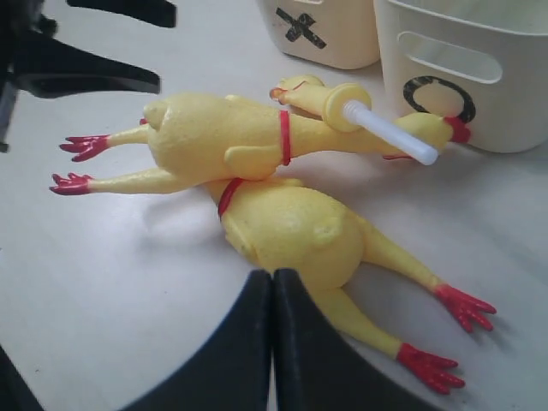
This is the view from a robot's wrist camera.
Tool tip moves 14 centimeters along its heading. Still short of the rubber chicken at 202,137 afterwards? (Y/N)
Y
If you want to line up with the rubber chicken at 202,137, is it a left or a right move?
left
